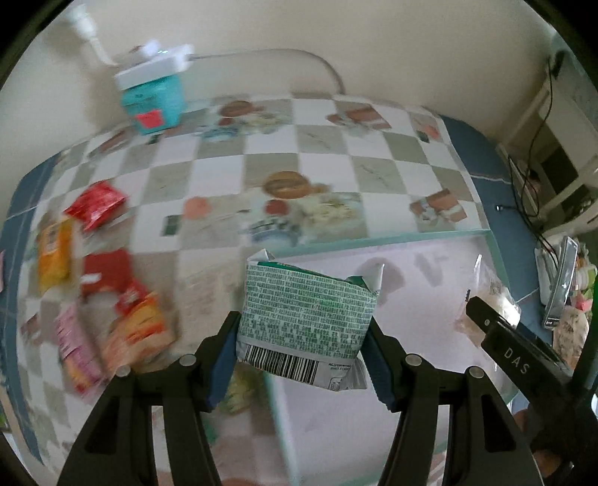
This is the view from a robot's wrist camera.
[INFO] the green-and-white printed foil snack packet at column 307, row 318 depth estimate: 9.4 cm
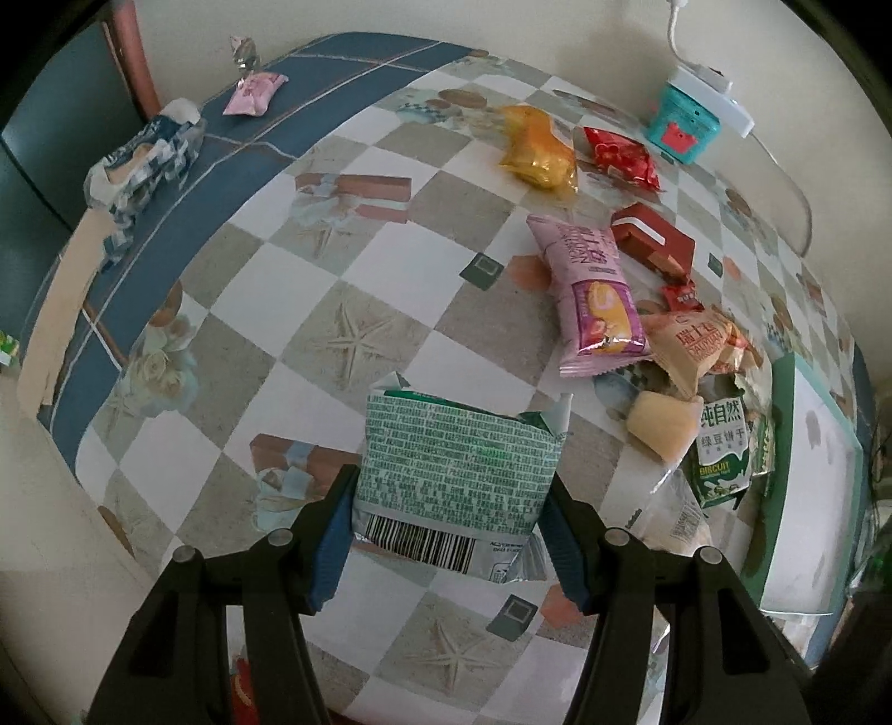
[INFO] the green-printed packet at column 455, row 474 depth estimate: 9.5 cm
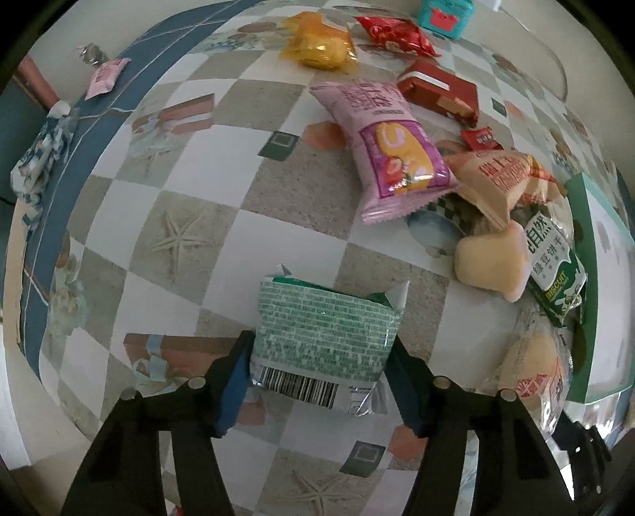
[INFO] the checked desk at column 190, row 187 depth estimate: 13.7 cm
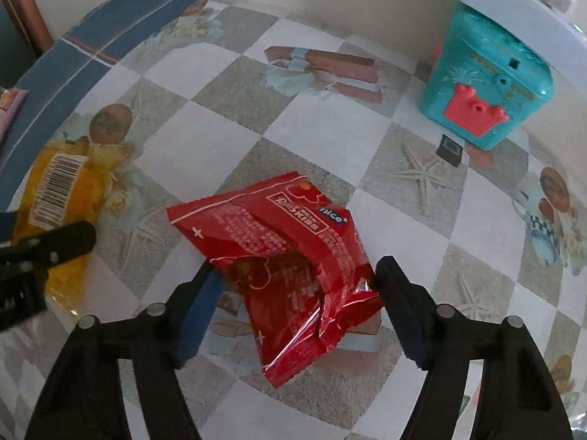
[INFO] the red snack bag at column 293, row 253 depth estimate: 9.3 cm
